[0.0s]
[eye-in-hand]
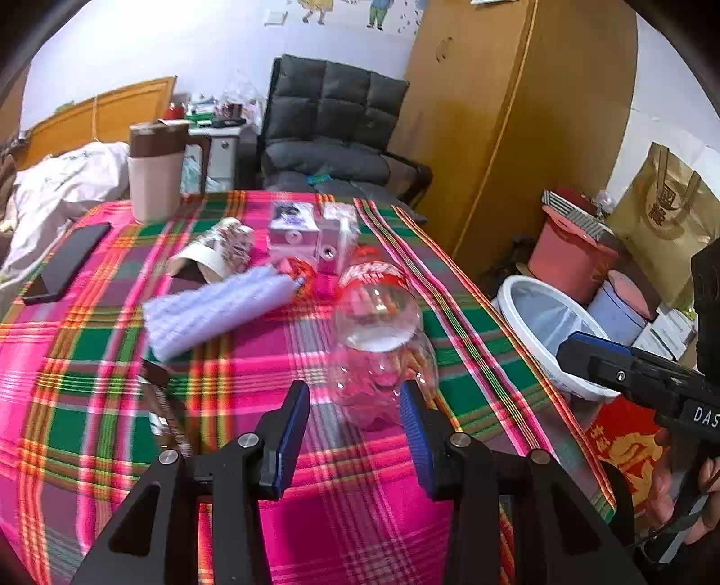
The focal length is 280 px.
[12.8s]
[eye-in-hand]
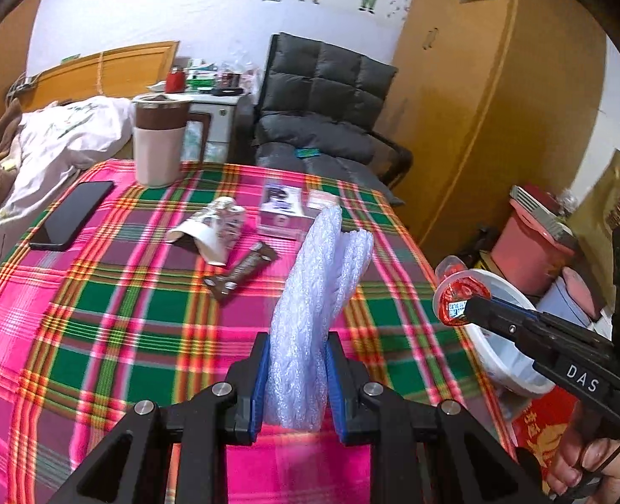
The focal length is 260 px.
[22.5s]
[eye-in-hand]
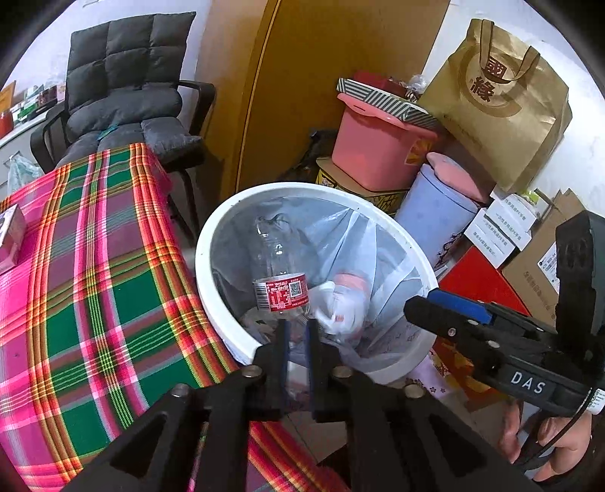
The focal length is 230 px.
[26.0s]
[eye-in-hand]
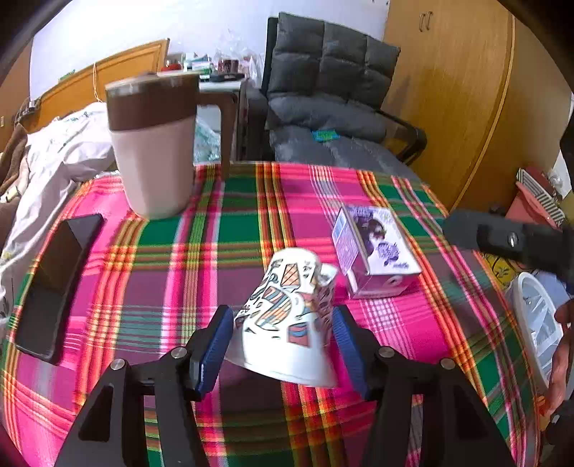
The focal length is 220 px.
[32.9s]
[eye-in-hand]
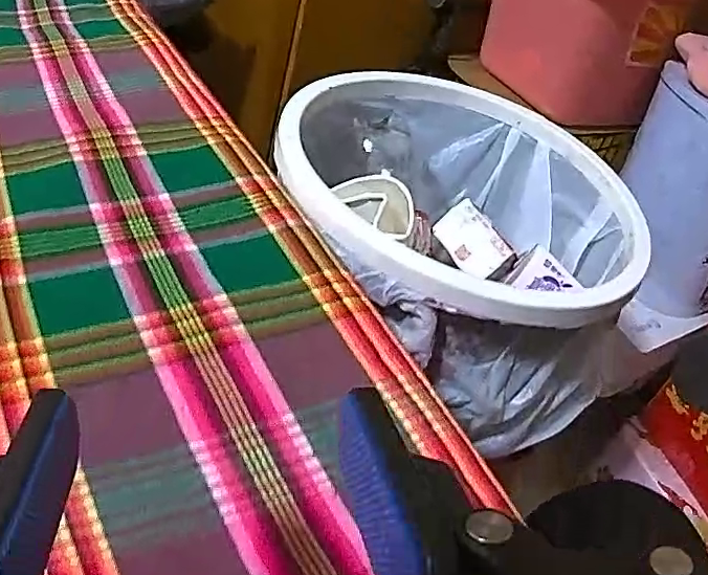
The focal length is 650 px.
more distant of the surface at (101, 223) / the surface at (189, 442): The surface at (101, 223).
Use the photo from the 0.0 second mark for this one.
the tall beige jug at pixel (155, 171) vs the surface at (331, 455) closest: The surface at (331, 455).
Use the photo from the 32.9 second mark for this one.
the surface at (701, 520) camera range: 26.4 in.
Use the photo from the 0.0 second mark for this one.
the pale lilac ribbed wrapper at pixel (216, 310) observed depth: 6.4 in.
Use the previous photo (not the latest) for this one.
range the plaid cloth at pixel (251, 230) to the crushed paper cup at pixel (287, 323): 4.3 in.
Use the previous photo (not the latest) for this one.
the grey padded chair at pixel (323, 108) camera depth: 22.3 in.
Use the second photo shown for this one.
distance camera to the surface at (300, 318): 3.8 in.
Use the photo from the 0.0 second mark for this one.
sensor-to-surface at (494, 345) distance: 9.5 in.
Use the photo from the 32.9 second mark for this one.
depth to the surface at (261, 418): 8.6 in.
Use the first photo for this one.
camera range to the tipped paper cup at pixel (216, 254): 8.0 in.
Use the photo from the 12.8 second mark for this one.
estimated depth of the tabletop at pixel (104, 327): 6.1 in.
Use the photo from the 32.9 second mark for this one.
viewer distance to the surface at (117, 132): 12.5 in.
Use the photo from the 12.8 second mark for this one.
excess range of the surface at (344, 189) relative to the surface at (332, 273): 14.0 in.
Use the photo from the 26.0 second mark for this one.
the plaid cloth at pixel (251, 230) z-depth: 7.6 in.
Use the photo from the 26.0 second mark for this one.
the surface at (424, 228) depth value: 9.4 in.
